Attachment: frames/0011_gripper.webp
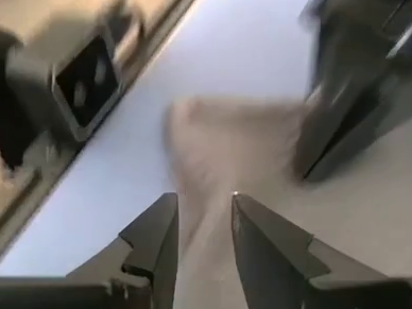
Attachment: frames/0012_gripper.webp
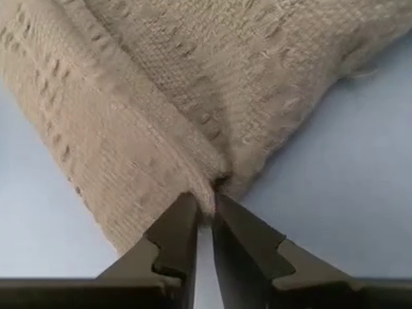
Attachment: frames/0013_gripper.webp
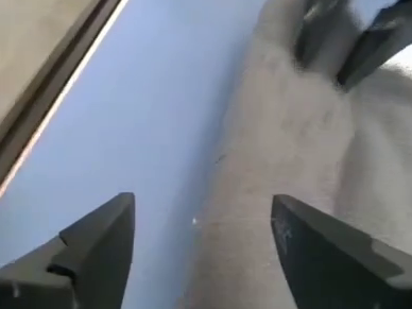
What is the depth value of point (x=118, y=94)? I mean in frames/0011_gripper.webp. 8.2 in
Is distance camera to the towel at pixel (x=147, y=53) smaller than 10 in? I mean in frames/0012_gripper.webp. yes
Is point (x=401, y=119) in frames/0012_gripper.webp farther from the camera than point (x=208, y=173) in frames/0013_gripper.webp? no
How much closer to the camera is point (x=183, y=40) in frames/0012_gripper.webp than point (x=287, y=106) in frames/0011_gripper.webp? 3.6 in
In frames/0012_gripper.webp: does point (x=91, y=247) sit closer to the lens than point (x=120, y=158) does no
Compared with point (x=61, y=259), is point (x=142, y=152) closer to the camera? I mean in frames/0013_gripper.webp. no
